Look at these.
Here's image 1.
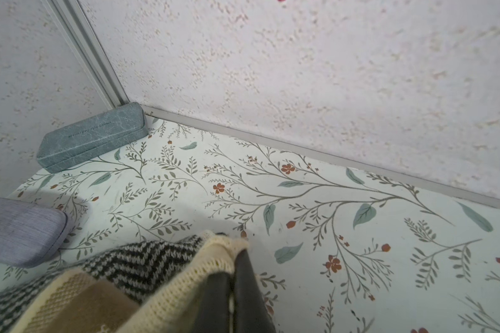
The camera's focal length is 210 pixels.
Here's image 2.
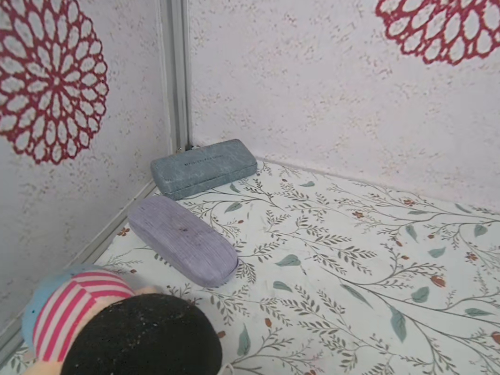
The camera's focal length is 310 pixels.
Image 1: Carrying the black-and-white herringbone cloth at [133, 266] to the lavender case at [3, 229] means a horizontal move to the left in the frame.
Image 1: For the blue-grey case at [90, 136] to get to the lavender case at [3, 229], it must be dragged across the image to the left.
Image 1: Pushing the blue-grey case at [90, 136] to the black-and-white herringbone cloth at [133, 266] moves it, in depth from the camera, closer
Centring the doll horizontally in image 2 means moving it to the right.
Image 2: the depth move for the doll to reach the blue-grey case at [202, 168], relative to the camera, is farther
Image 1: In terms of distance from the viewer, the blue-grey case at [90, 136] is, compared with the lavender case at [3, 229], farther.
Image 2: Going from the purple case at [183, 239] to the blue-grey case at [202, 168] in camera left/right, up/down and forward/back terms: 9 millimetres to the right, 94 millimetres up and 115 millimetres forward.
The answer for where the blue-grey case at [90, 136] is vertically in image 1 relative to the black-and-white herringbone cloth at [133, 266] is up.
